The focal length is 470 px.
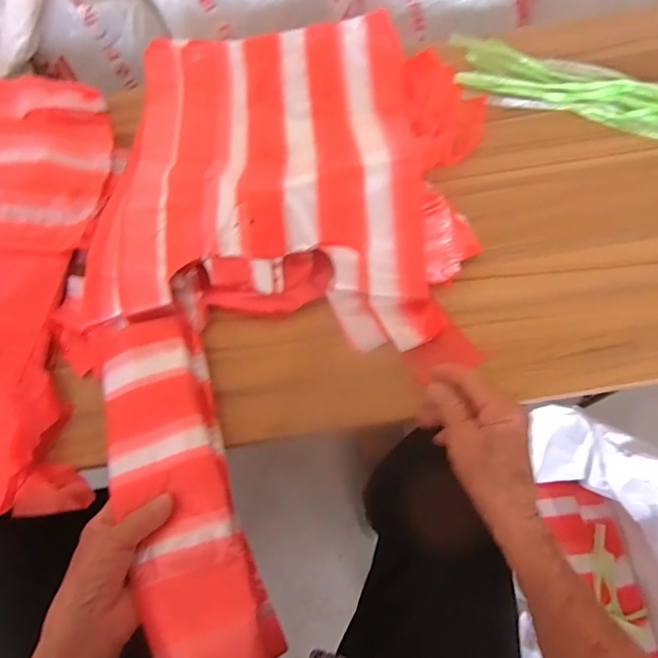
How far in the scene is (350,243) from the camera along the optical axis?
463 mm

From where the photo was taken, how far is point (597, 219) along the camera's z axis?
0.518 m

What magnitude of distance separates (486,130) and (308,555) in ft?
2.322

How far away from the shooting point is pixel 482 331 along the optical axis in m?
0.466

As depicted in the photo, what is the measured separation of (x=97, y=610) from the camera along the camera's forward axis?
330mm

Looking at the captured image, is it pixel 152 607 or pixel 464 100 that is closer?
pixel 152 607

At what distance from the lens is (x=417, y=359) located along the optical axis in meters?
0.446

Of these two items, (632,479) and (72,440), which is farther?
(632,479)

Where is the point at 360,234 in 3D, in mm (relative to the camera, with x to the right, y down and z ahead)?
(30, -92, 462)

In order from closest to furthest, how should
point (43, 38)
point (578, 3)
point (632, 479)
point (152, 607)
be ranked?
point (152, 607), point (632, 479), point (43, 38), point (578, 3)

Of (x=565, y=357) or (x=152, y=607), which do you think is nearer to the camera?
(x=152, y=607)

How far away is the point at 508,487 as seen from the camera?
334 millimetres

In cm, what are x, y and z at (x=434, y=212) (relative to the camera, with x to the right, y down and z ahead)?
(10.4, -11.5, 47.0)

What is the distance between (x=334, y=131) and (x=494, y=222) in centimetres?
20.5

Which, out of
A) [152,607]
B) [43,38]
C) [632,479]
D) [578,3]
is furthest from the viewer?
[578,3]

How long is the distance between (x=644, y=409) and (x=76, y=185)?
0.970 metres

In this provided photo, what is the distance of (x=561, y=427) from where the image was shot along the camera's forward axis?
536mm

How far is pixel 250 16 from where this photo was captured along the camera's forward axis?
0.704 m

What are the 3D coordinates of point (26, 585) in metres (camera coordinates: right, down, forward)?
(-0.287, 0.244, 0.438)

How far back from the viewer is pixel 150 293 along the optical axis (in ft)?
1.475

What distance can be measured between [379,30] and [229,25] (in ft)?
0.937

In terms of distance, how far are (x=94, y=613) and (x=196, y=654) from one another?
3.07 inches

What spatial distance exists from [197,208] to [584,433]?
0.478 metres
